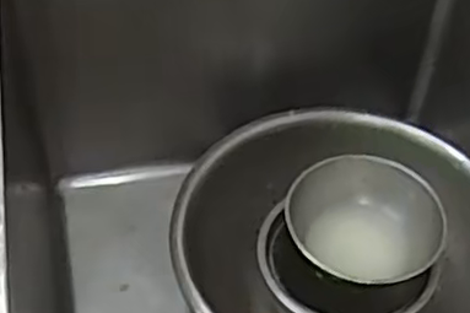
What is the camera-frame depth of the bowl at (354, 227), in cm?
92.0
